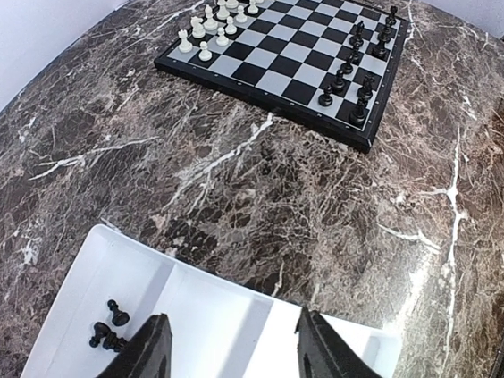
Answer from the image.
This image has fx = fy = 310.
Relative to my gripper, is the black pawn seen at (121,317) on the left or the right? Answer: left
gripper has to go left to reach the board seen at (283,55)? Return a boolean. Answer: false
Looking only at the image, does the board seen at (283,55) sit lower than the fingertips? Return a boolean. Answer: false
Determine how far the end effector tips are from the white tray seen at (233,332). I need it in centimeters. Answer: about 15.2 centimeters
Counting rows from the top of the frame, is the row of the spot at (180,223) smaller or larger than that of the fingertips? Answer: smaller
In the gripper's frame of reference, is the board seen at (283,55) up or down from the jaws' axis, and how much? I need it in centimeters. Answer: 6.4 centimeters up
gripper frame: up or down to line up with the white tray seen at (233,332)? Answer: down
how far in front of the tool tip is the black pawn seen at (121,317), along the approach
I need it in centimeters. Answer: about 8.9 centimeters
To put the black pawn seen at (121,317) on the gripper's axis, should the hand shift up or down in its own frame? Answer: down
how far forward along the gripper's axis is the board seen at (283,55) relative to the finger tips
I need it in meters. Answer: about 0.319 meters
